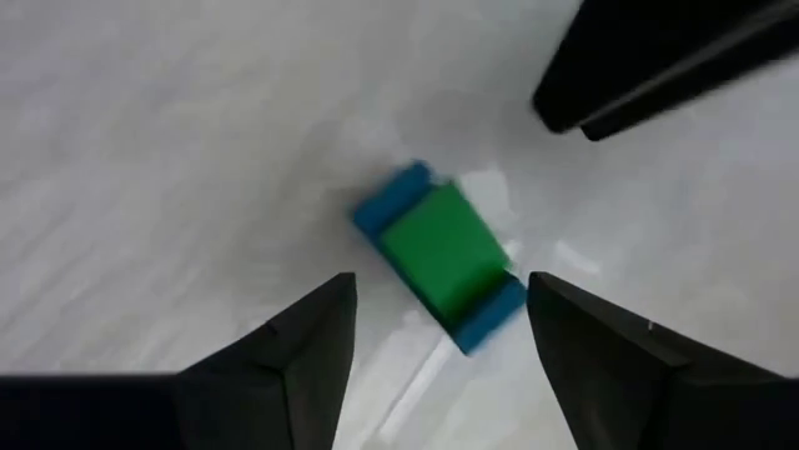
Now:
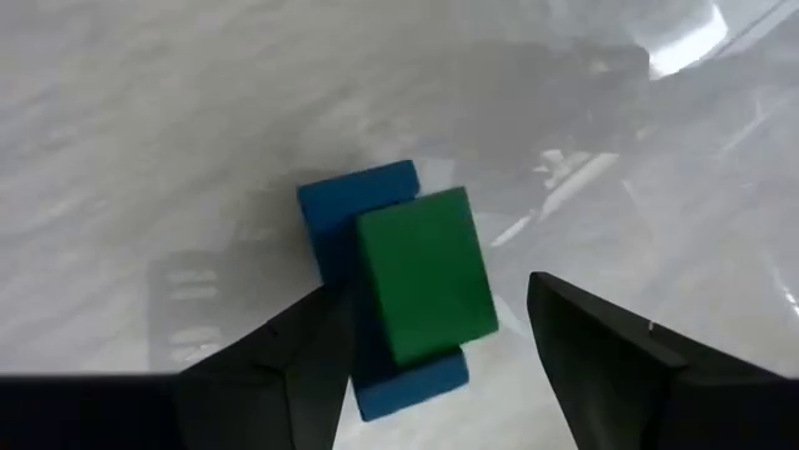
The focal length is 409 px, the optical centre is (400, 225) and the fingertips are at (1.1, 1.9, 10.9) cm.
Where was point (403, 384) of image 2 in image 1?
[484, 315]
